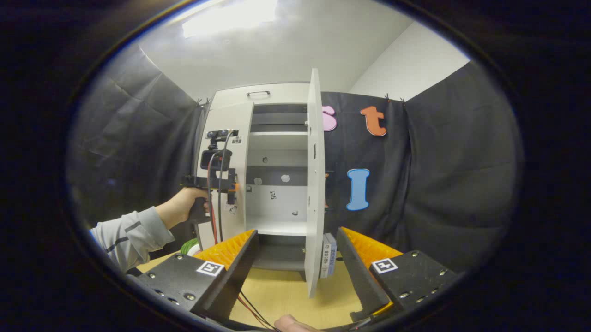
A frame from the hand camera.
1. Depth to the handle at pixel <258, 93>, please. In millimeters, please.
597 millimeters
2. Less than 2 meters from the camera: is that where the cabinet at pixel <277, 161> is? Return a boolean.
True
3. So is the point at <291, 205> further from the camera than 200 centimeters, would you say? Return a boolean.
False
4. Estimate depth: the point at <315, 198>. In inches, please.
13.0 inches
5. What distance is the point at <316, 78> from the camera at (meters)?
0.337 meters
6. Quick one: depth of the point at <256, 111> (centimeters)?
66.6 centimeters
